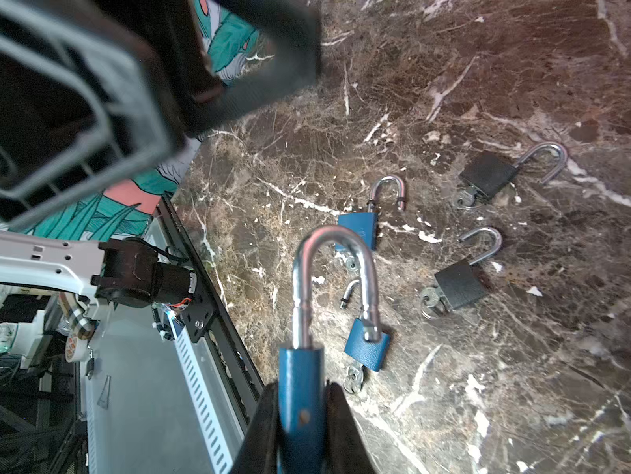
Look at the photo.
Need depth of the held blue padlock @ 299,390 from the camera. I'd say 69 mm.
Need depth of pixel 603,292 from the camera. I'd say 187 mm.
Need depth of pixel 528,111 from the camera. I'd say 243 mm.
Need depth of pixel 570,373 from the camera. I'd say 184 mm.
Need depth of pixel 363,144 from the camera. I'd say 336 mm.
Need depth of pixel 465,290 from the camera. I'd say 221 mm.
